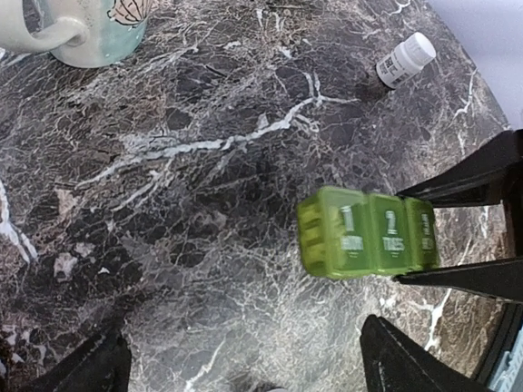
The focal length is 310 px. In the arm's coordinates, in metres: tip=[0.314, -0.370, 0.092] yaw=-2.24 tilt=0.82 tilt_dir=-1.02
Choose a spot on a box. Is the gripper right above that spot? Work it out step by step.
Box: at (365, 233)
Where the gripper would land: (197, 316)
Gap right in the image ≈ 0.061 m
Gap up in the image ≈ 0.039 m
Image right, in the arm's axes = (cos(yaw), sin(yaw)) = (cos(-2.24), sin(-2.24)) = (-0.620, -0.784)
Image up, in the arm's axes = (-sin(yaw), cos(yaw)) = (0.784, -0.620)
Move = gap right × image right + gap up × image up = 0.061 × (-0.620, -0.784) + 0.039 × (0.784, -0.620) = (-0.007, -0.072) m
New position = tip + move = (0.314, -0.370) + (-0.007, -0.072) = (0.307, -0.442) m
Length of the move = √((-0.007)² + (-0.072)²) = 0.072 m
Lined up (within 0.02 m)? 0.072 ≥ 0.02, so no
